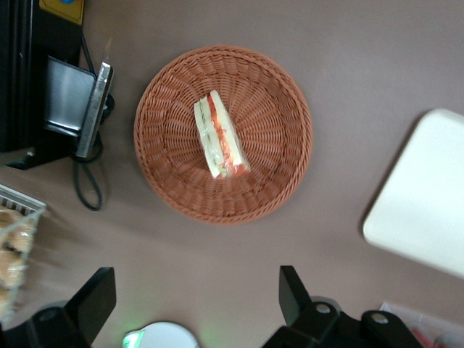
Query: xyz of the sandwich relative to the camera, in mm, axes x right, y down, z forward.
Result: (-22, -60, 418)
